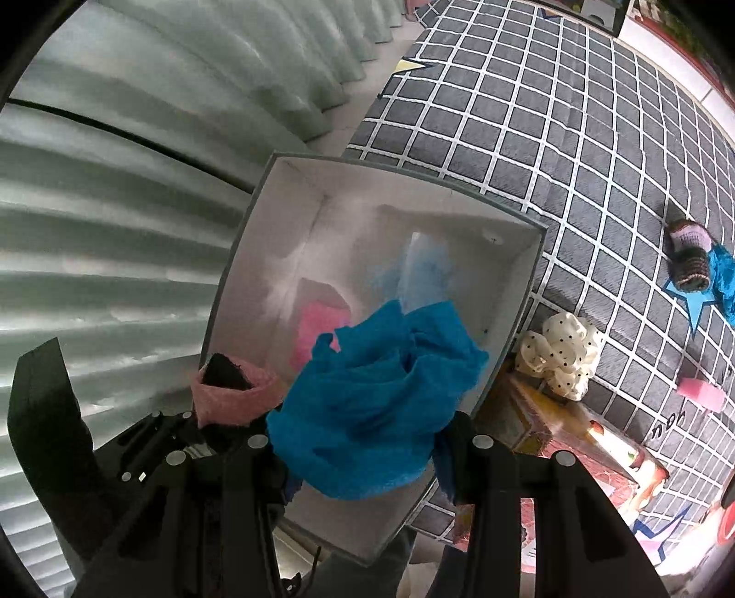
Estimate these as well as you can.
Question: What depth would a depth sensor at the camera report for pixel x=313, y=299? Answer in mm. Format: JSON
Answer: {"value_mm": 282}

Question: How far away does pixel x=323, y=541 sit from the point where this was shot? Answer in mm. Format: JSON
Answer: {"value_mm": 178}

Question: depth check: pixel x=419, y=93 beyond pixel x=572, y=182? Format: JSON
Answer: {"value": true}

